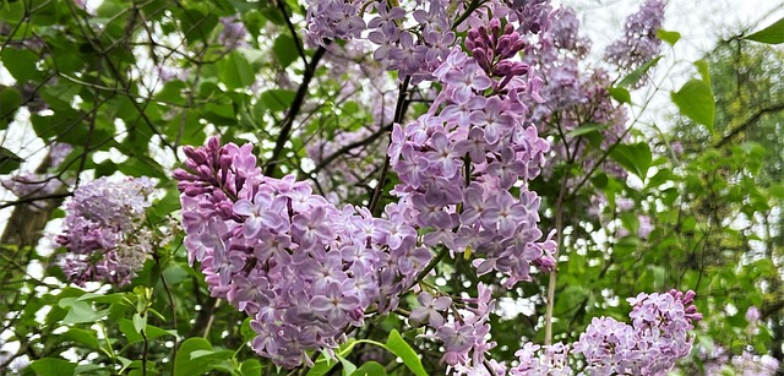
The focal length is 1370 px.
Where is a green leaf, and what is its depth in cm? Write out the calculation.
Pixel: (697, 98)
Edges: (696, 63), (700, 123)
Size in pixels = √((700 − 696)² + (123 − 63)²) = 60 px
True size ≈ 4.3 cm
Distance from the camera = focal length × true size ÷ size in pixels = 1370 × 4.3 ÷ 60 = 98.2 cm
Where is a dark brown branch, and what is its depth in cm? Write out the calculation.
Pixel: (386, 161)
Edges: (373, 213), (408, 76)
Size in pixels = √((408 − 373)² + (213 − 76)²) = 141 px
True size ≈ 7.8 cm
Distance from the camera = focal length × true size ÷ size in pixels = 1370 × 7.8 ÷ 141 = 75.8 cm
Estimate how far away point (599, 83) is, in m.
1.244
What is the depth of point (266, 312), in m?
0.696
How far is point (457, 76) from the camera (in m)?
0.689
